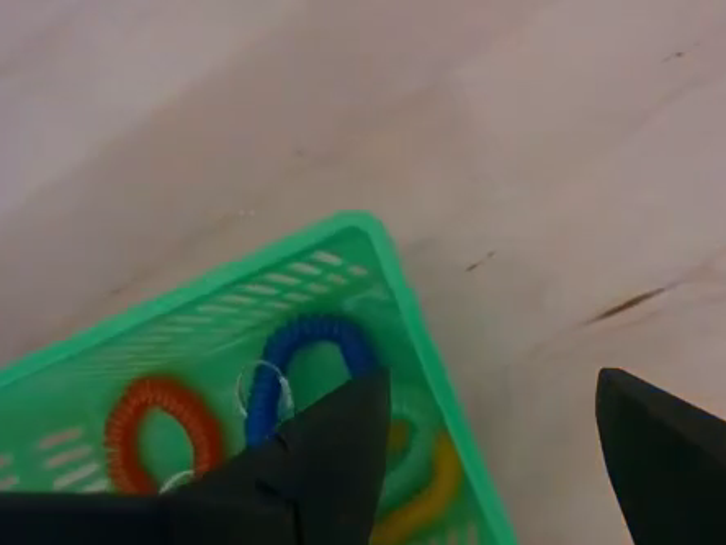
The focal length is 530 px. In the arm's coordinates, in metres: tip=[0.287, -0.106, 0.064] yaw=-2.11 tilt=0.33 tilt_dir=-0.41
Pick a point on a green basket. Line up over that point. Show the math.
Green basket: pixel (10, 431)
Going straight down, the gripper lands at: (482, 350)
Error right in the picture ≈ -0.148 m
Error up in the picture ≈ -0.023 m
Picture right, in the arm's axes = (cos(yaw), sin(yaw)) = (cos(-2.11), sin(-2.11)) = (-0.513, -0.858)
Picture up, in the arm's axes = (-sin(yaw), cos(yaw)) = (0.858, -0.513)
Move = error right · picture right + error up · picture up = -0.148 · (-0.513, -0.858) + (-0.023) · (0.858, -0.513) = (0.056, 0.139) m
Target = tip + move = (0.287, -0.106) + (0.056, 0.139) = (0.343, 0.033) m
Length of the move = √(0.056² + 0.139²) = 0.150 m
Lined up to begin with (within 0.02 m)? 0.150 ≥ 0.02, so no
